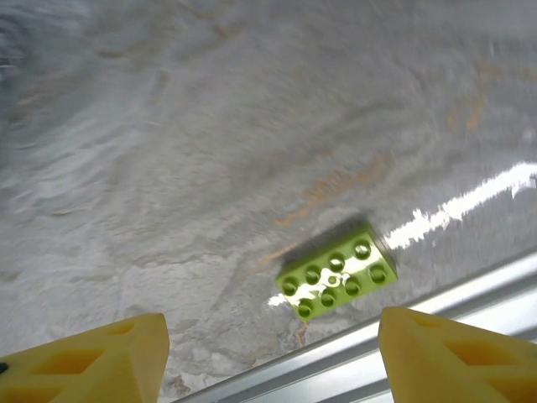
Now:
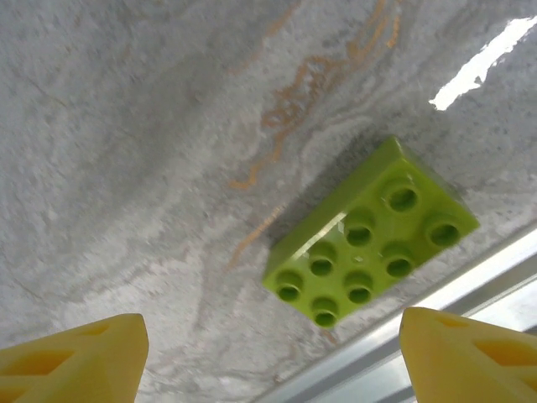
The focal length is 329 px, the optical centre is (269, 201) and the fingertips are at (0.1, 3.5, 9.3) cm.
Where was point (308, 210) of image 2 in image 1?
[312, 249]
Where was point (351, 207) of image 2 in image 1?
[335, 251]
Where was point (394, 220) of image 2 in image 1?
[356, 263]
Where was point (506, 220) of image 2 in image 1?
[418, 287]
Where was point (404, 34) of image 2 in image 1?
[384, 177]
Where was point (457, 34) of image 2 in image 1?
[408, 184]
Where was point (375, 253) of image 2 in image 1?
[342, 279]
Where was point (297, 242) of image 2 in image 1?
[300, 263]
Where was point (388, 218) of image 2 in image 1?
[353, 261]
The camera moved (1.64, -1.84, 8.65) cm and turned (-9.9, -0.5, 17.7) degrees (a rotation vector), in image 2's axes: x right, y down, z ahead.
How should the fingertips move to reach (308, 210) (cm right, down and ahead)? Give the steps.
In image 1: (312, 249)
Lens distortion: small
Corrected for the turn = (312, 249) rotated by (9.9, 0.5, -17.7) degrees = (318, 177)
Parallax in y = 177 - 210 = -33 px
Pixels from centre = 177 - 201 = -24 px
Depth = (focal length × move down - pixels from centre × move ahead) / parallax = (329 × (-1.84) - (-24) × 8.65) / (-33) = (-605.36 - (-207.6)) / (-33) = -397.76 / (-33) = 12.1 cm
Right of the camera = (x - centre x) × depth / focal length = (308 - 269) × 12.1 / 329 = 1.4 cm
Down from the camera = (y - centre y) × depth / focal length = (210 - 201) × 12.1 / 329 = 0.3 cm
From the fingertips = (right, down, depth) - fingertips = (1.4, 0.3, 12.1) - (0.1, 3.5, 9.3) = (1.3, -3.2, 2.8) cm
If I closed now, would that point be between the fingertips? no
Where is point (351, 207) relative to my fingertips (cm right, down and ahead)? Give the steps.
In image 1: (335, 251)
Lens distortion: small
Corrected for the turn = (335, 251) rotated by (9.9, 0.5, -17.7) degrees = (341, 172)
Parallax in y = 172 - 207 = -35 px
Pixels from centre = 172 - 201 = -29 px
Depth = (focal length × move down - pixels from centre × move ahead) / parallax = (329 × (-1.84) - (-29) × 8.65) / (-35) = (-605.36 - (-250.85)) / (-35) = -354.51 / (-35) = 10.1 cm
Right of the camera = (x - centre x) × depth / focal length = (351 - 269) × 10.1 / 329 = 2.5 cm
Down from the camera = (y - centre y) × depth / focal length = (207 - 201) × 10.1 / 329 = 0.2 cm
From the fingertips = (right, down, depth) - fingertips = (2.5, 0.2, 10.1) - (0.1, 3.5, 9.3) = (2.4, -3.3, 0.8) cm
If I closed now, would that point be between the fingertips? no
